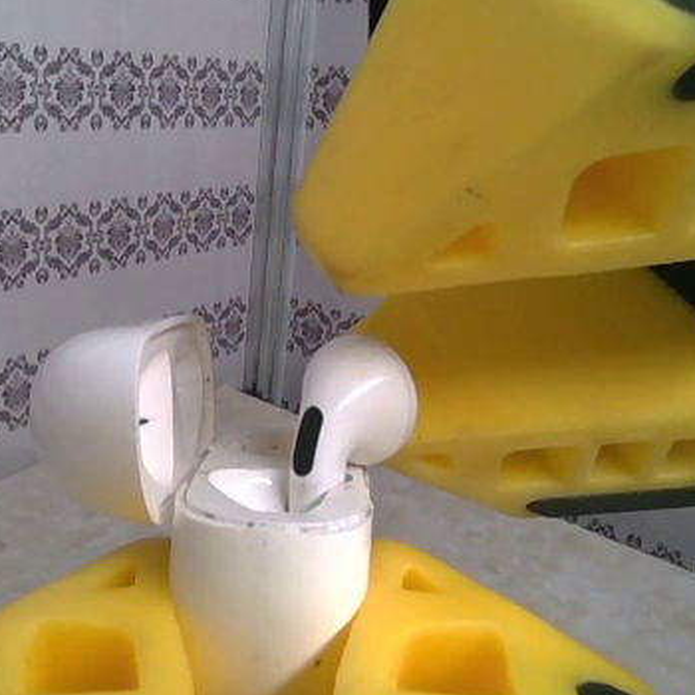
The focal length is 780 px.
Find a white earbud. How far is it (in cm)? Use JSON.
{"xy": [358, 412], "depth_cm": 8.8}
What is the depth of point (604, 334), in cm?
11.0
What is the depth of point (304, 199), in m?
0.09
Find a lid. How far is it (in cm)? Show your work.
Location: (124, 396)
Endpoints: (122, 328), (122, 517)
Apparent span = 517 - 328 = 189 px
Real span ~ 2.2 cm
Distance from the camera = focal length * real span / apparent span = 780 * 2.2 / 189 = 9.1 cm
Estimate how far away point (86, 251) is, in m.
0.74
